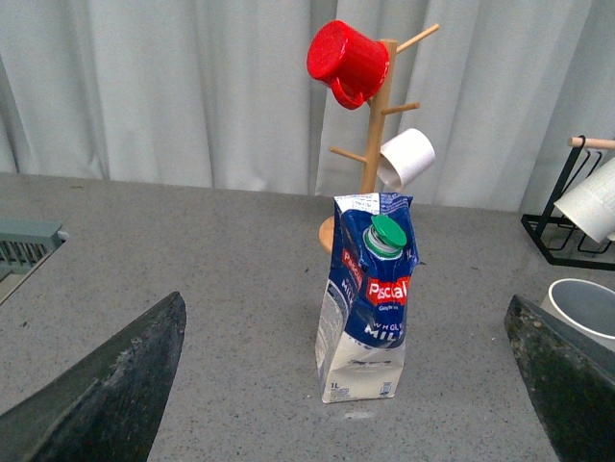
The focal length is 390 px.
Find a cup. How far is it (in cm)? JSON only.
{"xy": [347, 60], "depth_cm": 40.9}
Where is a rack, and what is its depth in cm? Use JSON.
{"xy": [545, 228], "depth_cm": 66.8}
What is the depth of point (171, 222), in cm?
63.8
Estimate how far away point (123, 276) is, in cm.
52.1
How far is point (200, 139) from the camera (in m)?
0.69
